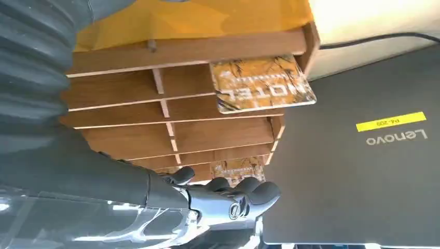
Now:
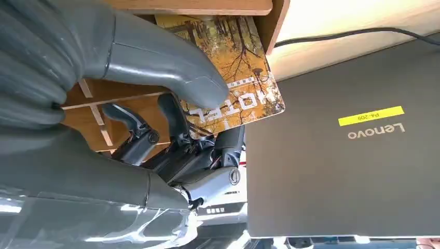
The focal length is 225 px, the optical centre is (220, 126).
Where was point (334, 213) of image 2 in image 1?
[353, 220]
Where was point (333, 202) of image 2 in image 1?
[351, 208]
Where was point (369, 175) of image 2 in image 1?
[389, 181]
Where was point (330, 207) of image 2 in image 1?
[349, 213]
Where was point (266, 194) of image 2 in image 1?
[282, 198]
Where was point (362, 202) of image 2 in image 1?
[382, 209]
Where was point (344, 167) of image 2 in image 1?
[363, 173]
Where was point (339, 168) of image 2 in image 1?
[357, 174]
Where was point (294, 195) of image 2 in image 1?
[311, 200]
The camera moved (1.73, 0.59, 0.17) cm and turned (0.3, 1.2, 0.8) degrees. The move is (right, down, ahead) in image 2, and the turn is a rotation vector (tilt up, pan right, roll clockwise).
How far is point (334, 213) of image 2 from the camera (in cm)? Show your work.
Same point in image 1: (353, 220)
Lens distortion: small
Corrected for the turn = (353, 220) rotated by (-0.3, -1.2, -0.8) degrees = (348, 218)
Disparity in x = 348 - 334 = 14 px
Pixels from centre = 348 - 220 = 128 px
Depth = (focal length * move right - pixels from centre * move ahead) / disparity = (225 * 1.73 - 128 * 0.17) / 14 = (389.25 - 21.76) / 14 = 367.49 / 14 = 26.2 cm
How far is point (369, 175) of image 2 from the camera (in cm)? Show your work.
Same point in image 1: (389, 181)
Lens distortion: small
Corrected for the turn = (389, 181) rotated by (-0.3, -1.2, -0.8) degrees = (383, 179)
Disparity in x = 383 - 369 = 14 px
Pixels from centre = 383 - 220 = 163 px
Depth = (focal length * move right - pixels from centre * move ahead) / disparity = (225 * 1.73 - 163 * 0.17) / 14 = (389.25 - 27.71) / 14 = 361.54 / 14 = 25.8 cm
